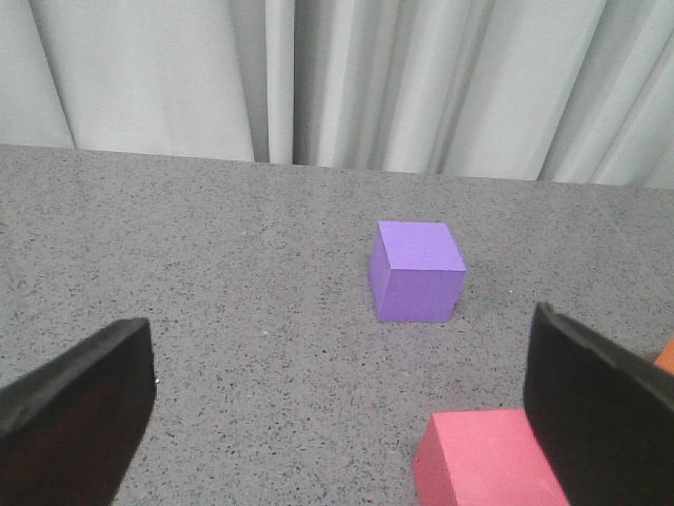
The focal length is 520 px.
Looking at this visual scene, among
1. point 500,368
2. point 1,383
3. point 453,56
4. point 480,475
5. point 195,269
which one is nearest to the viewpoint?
point 480,475

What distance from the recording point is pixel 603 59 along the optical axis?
57.5 centimetres

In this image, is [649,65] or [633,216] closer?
[649,65]

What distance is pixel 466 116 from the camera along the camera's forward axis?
24.71 inches

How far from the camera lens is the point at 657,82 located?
1.876 feet

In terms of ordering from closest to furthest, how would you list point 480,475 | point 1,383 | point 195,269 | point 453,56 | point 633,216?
1. point 480,475
2. point 1,383
3. point 195,269
4. point 453,56
5. point 633,216

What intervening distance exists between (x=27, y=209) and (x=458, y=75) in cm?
47.0

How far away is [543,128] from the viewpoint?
599 millimetres

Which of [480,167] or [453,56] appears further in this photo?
[480,167]

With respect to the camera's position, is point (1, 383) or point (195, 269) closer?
point (1, 383)

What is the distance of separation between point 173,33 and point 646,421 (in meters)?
0.533

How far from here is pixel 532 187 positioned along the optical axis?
62.9 centimetres

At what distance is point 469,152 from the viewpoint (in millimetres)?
641

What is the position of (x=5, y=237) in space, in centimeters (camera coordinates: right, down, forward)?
(-28.9, 0.7, 45.3)

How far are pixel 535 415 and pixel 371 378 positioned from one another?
0.972 feet

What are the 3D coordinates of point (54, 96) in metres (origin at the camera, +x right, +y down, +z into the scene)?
(-0.293, -0.138, 0.539)

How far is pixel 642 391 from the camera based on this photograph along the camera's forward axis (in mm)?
70

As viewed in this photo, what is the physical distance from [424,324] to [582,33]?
13.78 inches

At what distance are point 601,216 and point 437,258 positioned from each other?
295mm

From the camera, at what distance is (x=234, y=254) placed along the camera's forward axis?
18.53 inches

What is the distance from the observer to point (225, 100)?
21.90 inches

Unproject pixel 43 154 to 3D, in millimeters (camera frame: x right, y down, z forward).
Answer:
(-315, -80, 558)

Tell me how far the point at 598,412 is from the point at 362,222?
454 millimetres
